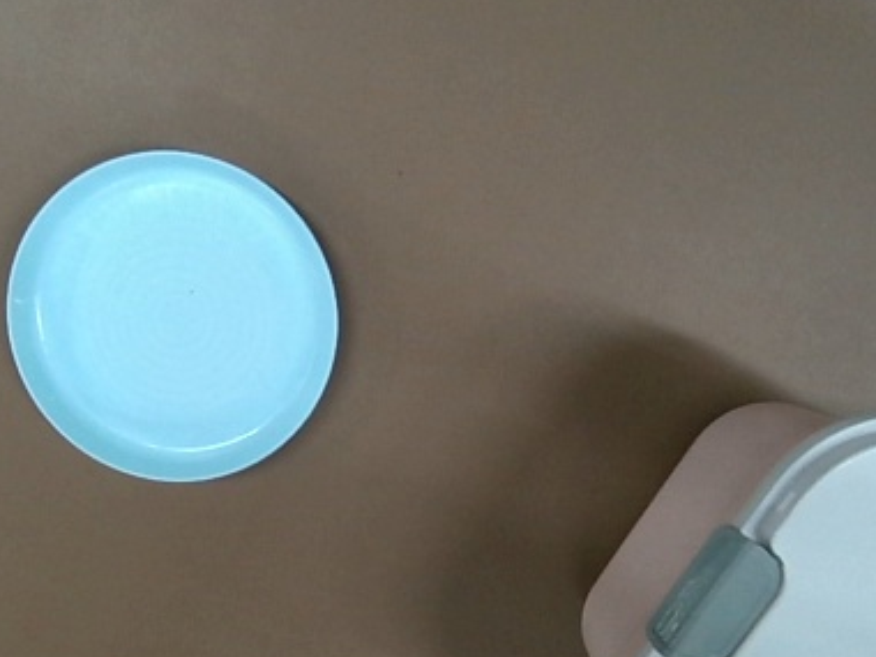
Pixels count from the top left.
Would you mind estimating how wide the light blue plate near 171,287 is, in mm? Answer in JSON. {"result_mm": 186}
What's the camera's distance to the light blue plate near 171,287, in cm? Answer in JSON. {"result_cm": 50.8}
